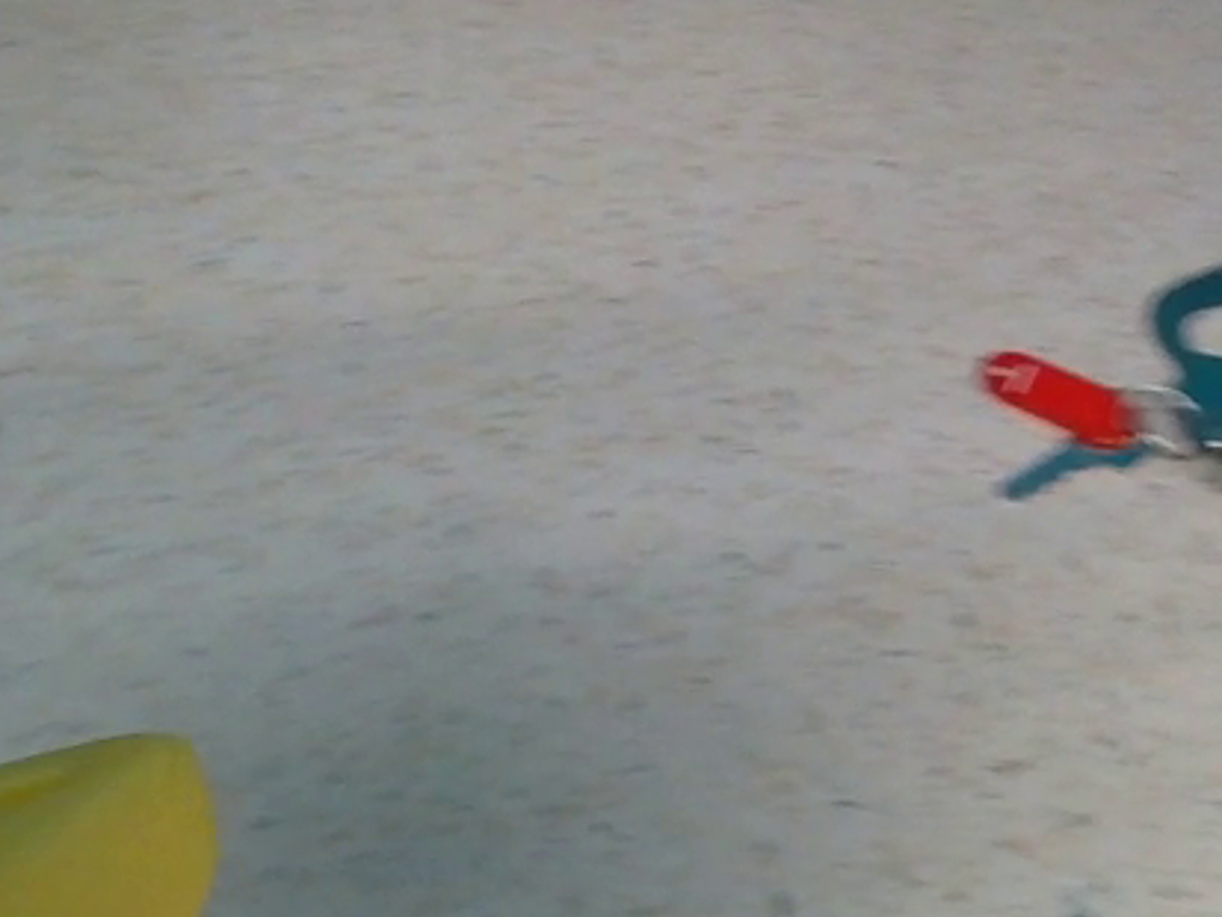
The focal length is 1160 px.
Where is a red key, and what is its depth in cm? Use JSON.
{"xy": [1093, 412], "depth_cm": 34.4}
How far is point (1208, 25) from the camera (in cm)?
51.1
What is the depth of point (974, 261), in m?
0.385
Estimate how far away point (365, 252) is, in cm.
35.5
